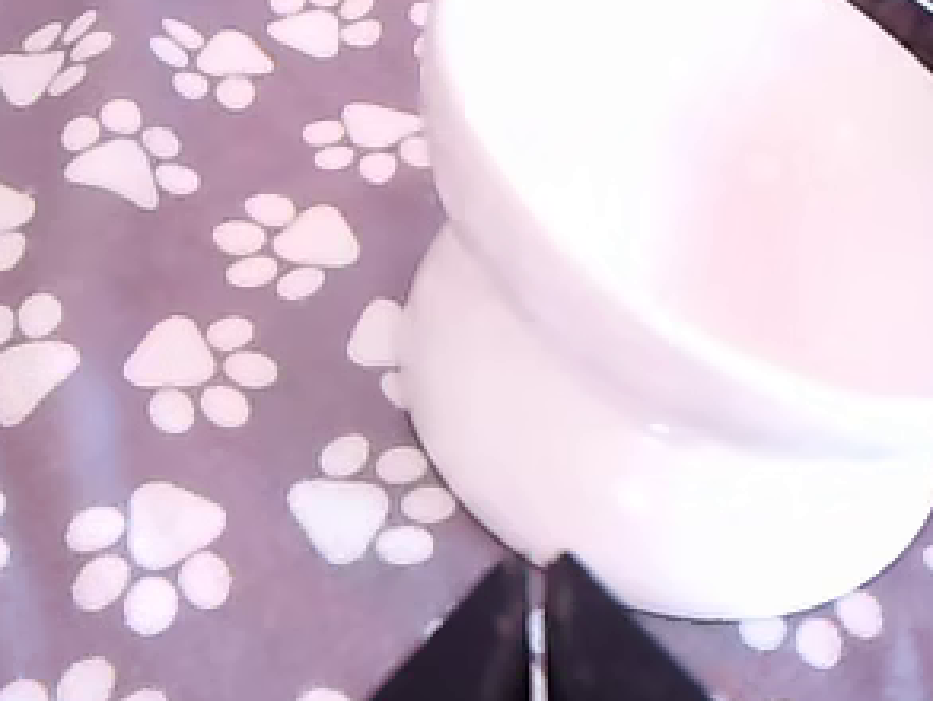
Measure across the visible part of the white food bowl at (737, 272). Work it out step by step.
Physical span ~ 13.6 cm
Edge pixels: (479, 514), (861, 16)
Span in pixels = sqrt((861 - 479)**2 + (514 - 16)**2) = 628 px
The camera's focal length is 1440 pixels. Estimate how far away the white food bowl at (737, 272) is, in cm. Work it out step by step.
Depth = focal length * physical span / span in pixels = 1440 * 13.6 / 628 = 31.2 cm
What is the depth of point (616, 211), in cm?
29.4
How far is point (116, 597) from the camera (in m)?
0.268
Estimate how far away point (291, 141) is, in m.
0.358
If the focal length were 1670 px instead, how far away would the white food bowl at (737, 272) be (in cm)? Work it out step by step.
Depth = focal length * physical span / span in pixels = 1670 * 13.6 / 628 = 36.2 cm
